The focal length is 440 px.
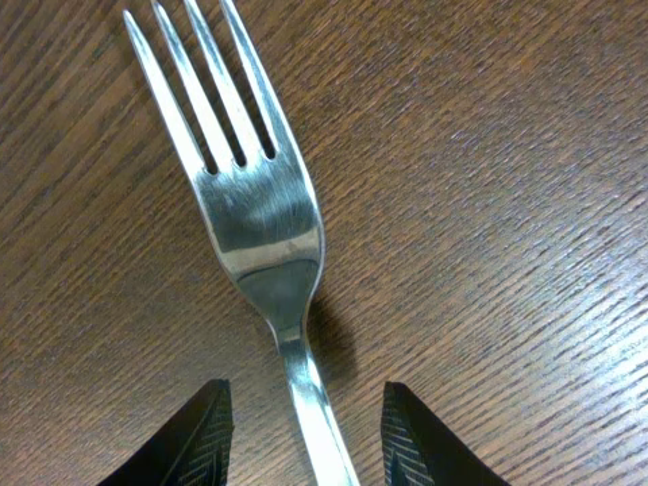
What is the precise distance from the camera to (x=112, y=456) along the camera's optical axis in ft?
0.40

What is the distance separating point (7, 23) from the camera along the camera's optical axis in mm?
96

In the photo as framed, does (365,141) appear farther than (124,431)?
No

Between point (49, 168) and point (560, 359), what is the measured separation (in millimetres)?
131

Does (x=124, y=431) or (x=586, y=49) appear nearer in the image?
(x=586, y=49)

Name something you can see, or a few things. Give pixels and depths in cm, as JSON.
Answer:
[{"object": "metal fork", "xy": [258, 231], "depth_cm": 10.2}]

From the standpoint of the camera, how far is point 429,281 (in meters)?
0.10

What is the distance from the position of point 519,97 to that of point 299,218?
53mm

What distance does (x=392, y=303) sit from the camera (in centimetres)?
10.5

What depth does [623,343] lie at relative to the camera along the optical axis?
104 mm

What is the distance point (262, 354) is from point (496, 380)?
0.189 feet

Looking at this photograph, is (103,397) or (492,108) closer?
(492,108)

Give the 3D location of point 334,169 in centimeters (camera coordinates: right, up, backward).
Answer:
(0.2, 1.7, -9.9)

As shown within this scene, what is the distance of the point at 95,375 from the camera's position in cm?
11.5

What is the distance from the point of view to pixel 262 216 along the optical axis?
3.99 inches

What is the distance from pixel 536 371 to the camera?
107 millimetres

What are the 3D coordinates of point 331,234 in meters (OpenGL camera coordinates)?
(0.002, 0.002, -0.103)
